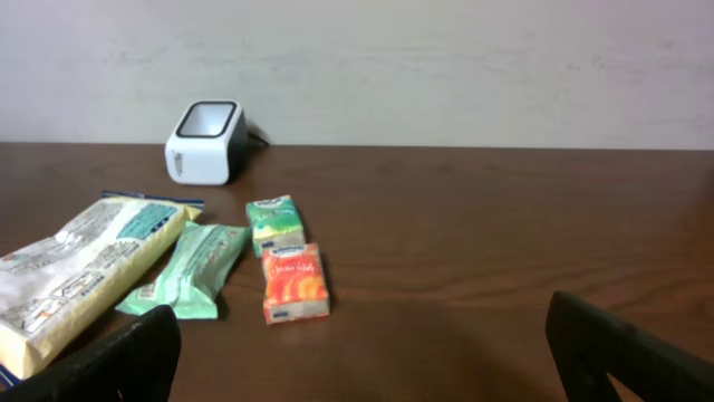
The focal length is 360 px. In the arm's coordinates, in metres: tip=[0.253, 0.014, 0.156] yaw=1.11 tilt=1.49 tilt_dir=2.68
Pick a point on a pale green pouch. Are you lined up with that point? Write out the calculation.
Pale green pouch: at (184, 288)
Spot straight below the gripper: below the image
Gap right in the image ≈ -0.140 m
Gap up in the image ≈ 0.153 m
Image right, in the arm's axes = (cos(yaw), sin(yaw)) = (cos(1.11), sin(1.11)) = (0.445, 0.896)
Image up, in the arm's axes = (-sin(yaw), cos(yaw)) = (-0.896, 0.445)
Move = gap right × image right + gap up × image up = -0.140 × (0.445, 0.896) + 0.153 × (-0.896, 0.445) = (-0.199, -0.057) m
Goal = tip + move = (0.253, 0.014) + (-0.199, -0.057) = (0.054, -0.043) m
Distance to move = √((-0.199)² + (-0.057)²) = 0.207 m
Lined up (within 0.02 m)? 0.207 ≥ 0.02, so no
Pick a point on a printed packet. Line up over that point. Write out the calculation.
Printed packet: at (65, 275)
Spot straight below the gripper: below the image
Gap right in the image ≈ -0.244 m
Gap up in the image ≈ 0.163 m
Image right, in the arm's axes = (cos(yaw), sin(yaw)) = (cos(1.11), sin(1.11)) = (0.445, 0.896)
Image up, in the arm's axes = (-sin(yaw), cos(yaw)) = (-0.896, 0.445)
Move = gap right × image right + gap up × image up = -0.244 × (0.445, 0.896) + 0.163 × (-0.896, 0.445) = (-0.255, -0.146) m
Goal = tip + move = (0.253, 0.014) + (-0.255, -0.146) = (-0.002, -0.132) m
Distance to move = √((-0.255)² + (-0.146)²) = 0.294 m
Lined up to begin with (within 0.02 m)? 0.294 ≥ 0.02, so no
